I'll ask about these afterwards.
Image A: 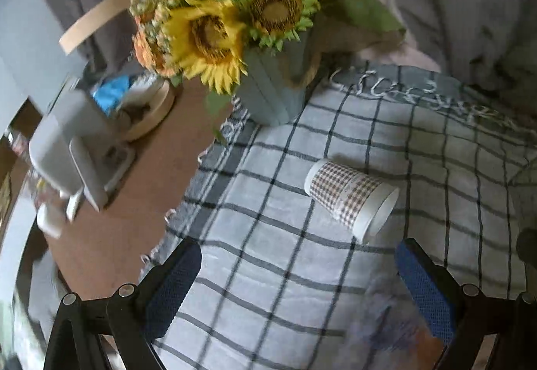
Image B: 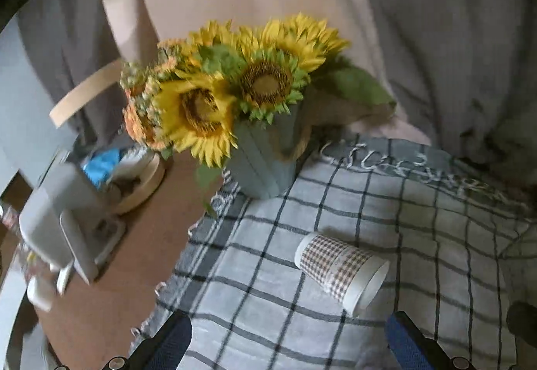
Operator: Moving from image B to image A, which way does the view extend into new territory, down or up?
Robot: down
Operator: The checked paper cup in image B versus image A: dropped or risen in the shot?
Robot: dropped
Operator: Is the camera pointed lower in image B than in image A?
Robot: no
